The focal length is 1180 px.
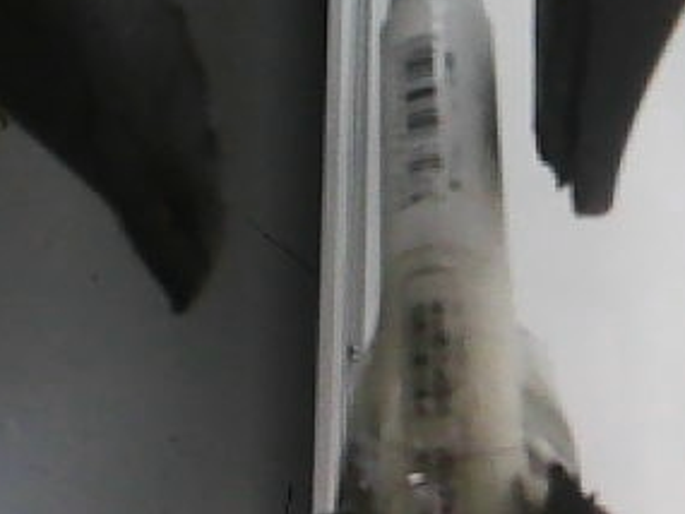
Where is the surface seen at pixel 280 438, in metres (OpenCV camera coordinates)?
(-0.055, 0.162, 1.060)

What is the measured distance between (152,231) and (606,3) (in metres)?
0.056

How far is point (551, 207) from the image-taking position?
0.354 metres

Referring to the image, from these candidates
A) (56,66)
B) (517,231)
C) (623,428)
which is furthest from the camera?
(517,231)

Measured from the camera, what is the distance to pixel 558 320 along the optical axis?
34.4 cm

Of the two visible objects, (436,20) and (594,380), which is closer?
(436,20)

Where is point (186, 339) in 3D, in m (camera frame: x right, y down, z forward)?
(-0.136, 0.073, 1.050)

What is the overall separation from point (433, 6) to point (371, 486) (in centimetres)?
6.2

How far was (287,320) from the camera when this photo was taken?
1084mm

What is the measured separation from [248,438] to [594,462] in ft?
2.442

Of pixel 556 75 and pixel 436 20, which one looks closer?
pixel 556 75

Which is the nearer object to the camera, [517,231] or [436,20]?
[436,20]

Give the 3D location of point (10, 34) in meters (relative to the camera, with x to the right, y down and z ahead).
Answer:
(-0.030, -0.020, 0.110)

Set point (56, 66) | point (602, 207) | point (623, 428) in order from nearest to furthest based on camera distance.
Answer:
point (56, 66), point (602, 207), point (623, 428)

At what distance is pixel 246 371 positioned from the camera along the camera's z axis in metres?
1.062

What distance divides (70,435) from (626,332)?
74.9 cm

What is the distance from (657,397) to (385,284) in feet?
0.673

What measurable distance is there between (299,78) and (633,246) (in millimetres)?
818

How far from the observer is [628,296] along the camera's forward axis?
33.0cm

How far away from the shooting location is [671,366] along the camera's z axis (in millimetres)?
319

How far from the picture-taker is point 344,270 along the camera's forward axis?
1.306 ft

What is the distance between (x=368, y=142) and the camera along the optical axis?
0.402m

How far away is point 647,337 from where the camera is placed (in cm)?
32.4
